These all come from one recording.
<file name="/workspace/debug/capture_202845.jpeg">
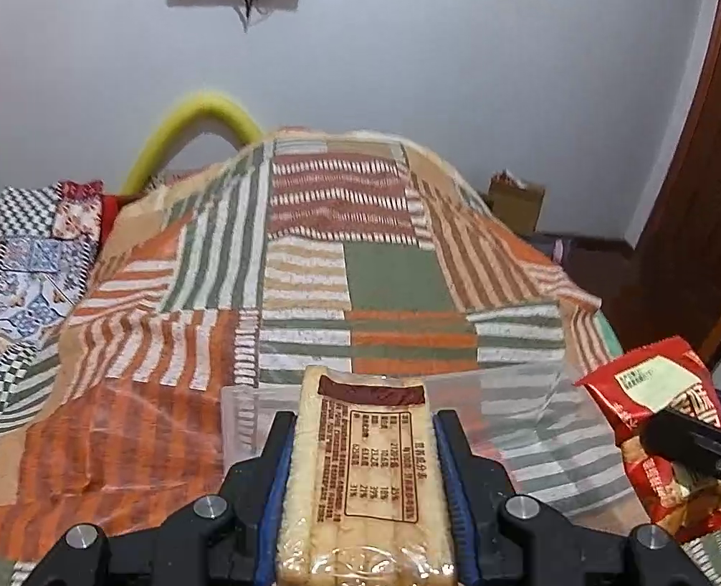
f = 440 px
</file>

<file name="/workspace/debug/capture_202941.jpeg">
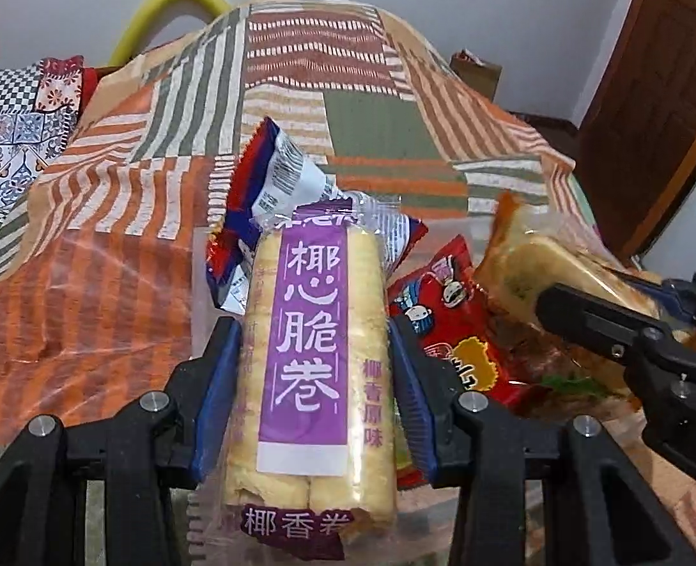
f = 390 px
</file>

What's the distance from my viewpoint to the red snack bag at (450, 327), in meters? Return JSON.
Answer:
{"estimate_m": 0.187}
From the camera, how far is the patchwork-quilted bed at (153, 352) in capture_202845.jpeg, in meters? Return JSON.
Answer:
{"estimate_m": 0.342}
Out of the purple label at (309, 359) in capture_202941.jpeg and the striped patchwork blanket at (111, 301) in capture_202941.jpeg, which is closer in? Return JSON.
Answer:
{"estimate": "purple label"}
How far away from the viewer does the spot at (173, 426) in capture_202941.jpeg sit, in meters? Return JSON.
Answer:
{"estimate_m": 0.073}
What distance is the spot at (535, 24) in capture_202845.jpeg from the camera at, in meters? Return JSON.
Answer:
{"estimate_m": 1.336}
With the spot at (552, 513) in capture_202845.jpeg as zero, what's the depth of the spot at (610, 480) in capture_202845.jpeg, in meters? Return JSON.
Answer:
{"estimate_m": 0.216}
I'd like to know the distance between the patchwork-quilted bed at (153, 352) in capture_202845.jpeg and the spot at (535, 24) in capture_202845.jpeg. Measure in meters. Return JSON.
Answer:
{"estimate_m": 1.675}
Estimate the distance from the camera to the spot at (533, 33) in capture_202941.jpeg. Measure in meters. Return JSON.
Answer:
{"estimate_m": 1.443}
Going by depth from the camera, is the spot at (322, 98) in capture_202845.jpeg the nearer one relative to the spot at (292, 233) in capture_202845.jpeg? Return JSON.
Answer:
{"estimate": false}
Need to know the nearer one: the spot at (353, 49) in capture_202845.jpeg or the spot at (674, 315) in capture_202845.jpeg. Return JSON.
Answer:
{"estimate": "spot at (353, 49) in capture_202845.jpeg"}
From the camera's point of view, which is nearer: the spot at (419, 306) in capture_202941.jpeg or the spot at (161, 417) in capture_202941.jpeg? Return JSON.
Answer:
{"estimate": "spot at (161, 417) in capture_202941.jpeg"}
